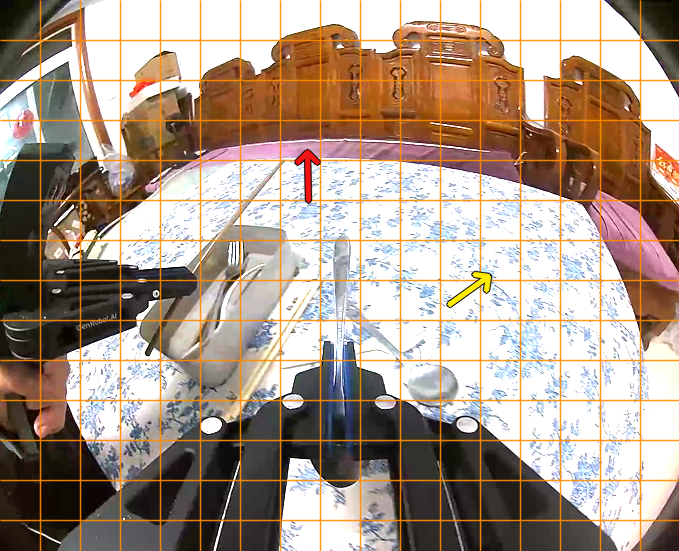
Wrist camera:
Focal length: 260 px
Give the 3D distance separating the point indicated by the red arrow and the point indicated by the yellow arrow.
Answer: 1008 mm
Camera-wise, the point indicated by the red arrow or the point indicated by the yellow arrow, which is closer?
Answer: the point indicated by the yellow arrow
